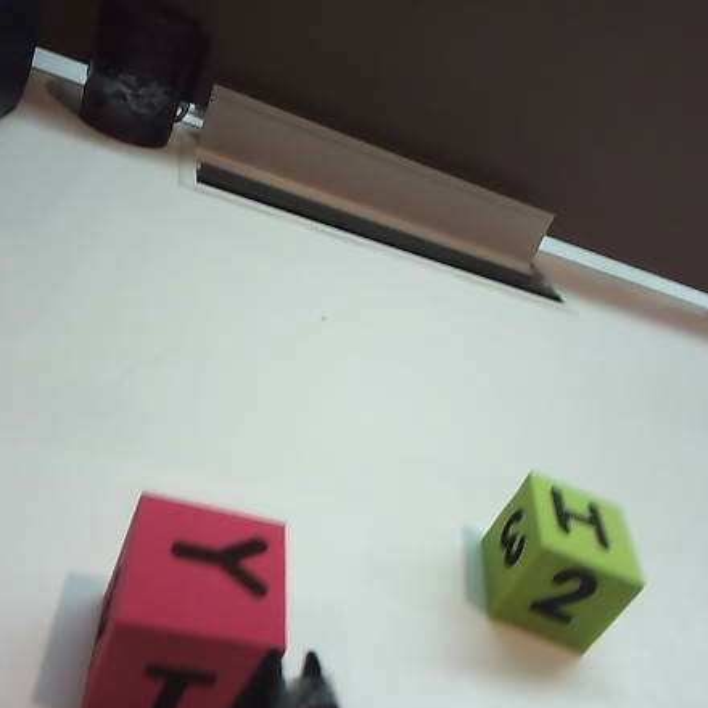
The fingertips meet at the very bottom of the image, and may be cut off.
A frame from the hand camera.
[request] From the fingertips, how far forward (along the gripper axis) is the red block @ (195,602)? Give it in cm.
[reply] 9.1 centimeters forward.
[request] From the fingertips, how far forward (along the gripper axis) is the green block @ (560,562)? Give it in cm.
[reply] 17.4 centimeters forward.
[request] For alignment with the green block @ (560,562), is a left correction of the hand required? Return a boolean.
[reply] False
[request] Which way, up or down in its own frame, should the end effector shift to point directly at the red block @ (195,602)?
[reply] Down.
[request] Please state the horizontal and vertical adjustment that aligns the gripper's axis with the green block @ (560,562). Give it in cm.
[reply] 9.3 centimeters right / 13.8 centimeters down.
